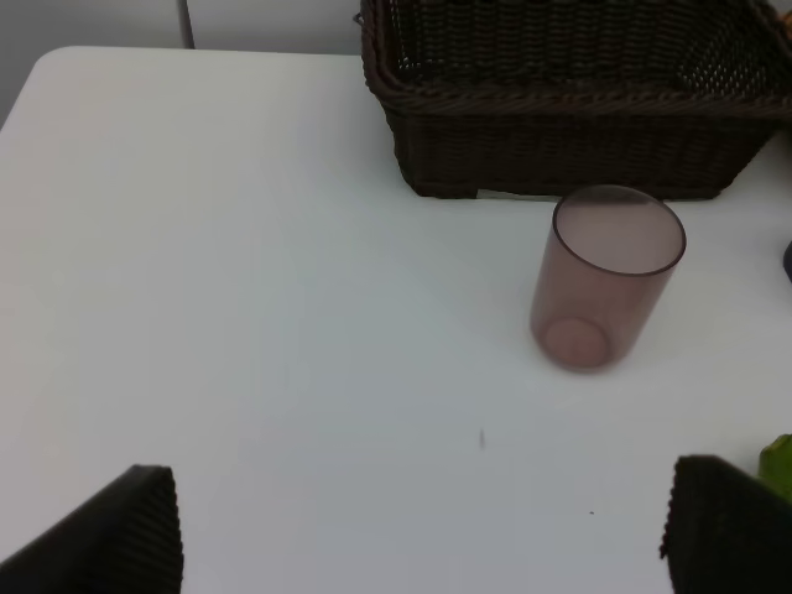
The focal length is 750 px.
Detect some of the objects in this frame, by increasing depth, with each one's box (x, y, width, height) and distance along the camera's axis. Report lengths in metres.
- pink translucent cup: [531, 186, 156, 185], 0.425 m
- dark brown wicker basket: [361, 0, 431, 199], 0.456 m

